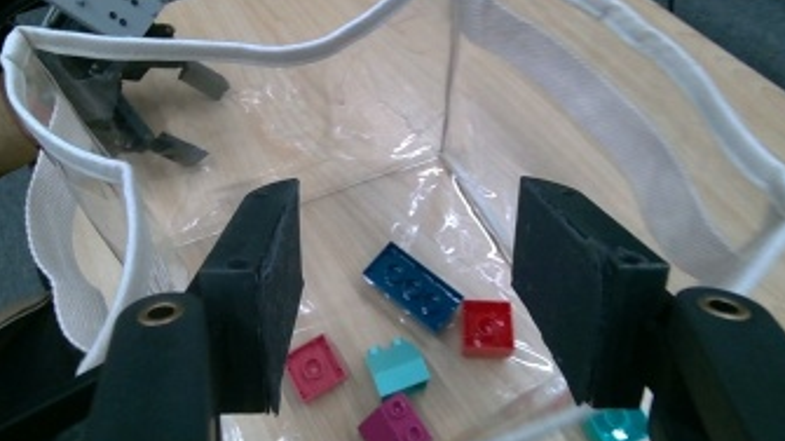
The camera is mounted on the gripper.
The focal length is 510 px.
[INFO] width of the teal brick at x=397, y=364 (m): 0.03
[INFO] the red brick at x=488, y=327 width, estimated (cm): 3
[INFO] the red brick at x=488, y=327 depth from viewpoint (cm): 32
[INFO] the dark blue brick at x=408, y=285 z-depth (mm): 345
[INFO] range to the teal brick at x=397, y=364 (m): 0.30
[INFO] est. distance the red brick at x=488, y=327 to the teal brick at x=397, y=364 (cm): 7
